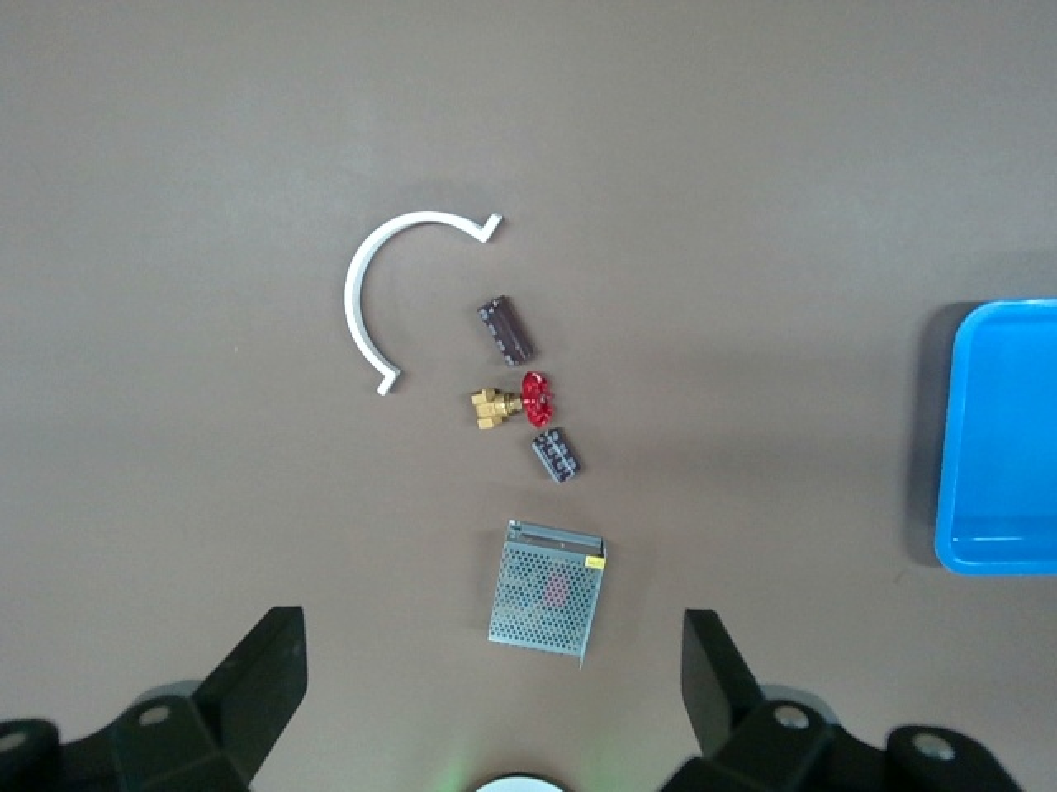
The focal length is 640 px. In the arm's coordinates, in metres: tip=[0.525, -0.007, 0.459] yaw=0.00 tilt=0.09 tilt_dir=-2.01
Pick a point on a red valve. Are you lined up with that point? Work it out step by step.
Red valve: at (537, 405)
Where the gripper would land: (539, 393)
Offset right in the picture ≈ -0.002 m
Offset up in the picture ≈ -0.010 m
Picture right, in the arm's axes = (cos(yaw), sin(yaw)) = (cos(0.00), sin(0.00)) = (1.000, 0.000)
Picture up, in the arm's axes = (-sin(yaw), cos(yaw)) = (0.000, 1.000)
Move = offset right * picture right + offset up * picture up = -0.002 * (1.000, 0.000) + (-0.010) * (0.000, 1.000) = (-0.002, -0.010) m
New position = tip + move = (0.525, -0.007) + (-0.002, -0.010) = (0.523, -0.017) m
Distance to move = sqrt((-0.002)^2 + (-0.010)^2) = 0.010 m
Lined up (within 0.02 m)? 0.010 < 0.02, so yes
